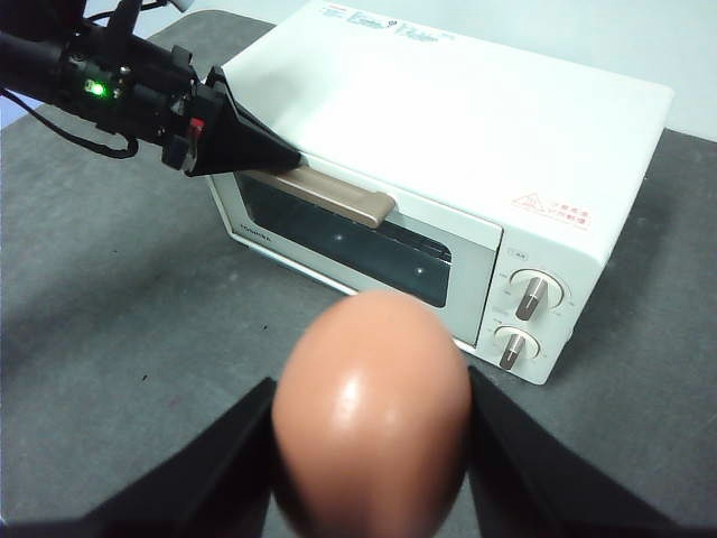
[request] So how far away from us is pixel x=673, y=447 in this picture?
[a] 432 millimeters
[b] 771 millimeters
[c] 241 millimeters
[reply] [a] 432 millimeters
[request] Is pixel x=243, y=429 at less than 60 millimeters from the camera?
[a] No
[b] Yes
[reply] [a] No
[request] Is pixel x=345, y=312 out past 200 millimeters from the camera?
[a] Yes
[b] No
[reply] [b] No
